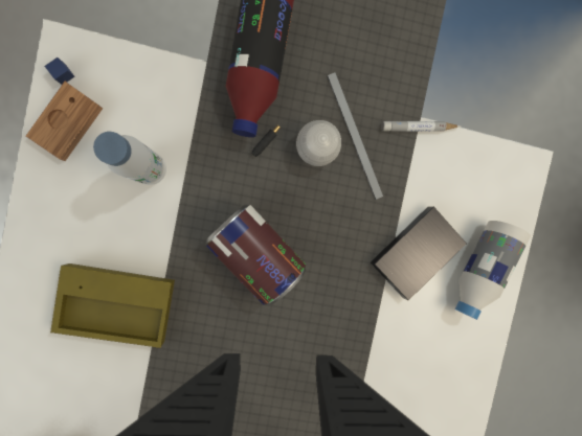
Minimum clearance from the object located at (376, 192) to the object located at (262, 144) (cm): 9
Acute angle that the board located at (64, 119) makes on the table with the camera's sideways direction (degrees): 55
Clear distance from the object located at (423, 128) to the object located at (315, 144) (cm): 7
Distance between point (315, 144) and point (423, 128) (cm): 16
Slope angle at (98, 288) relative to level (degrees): 0
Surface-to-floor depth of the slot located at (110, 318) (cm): 1
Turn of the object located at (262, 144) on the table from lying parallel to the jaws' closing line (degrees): 50
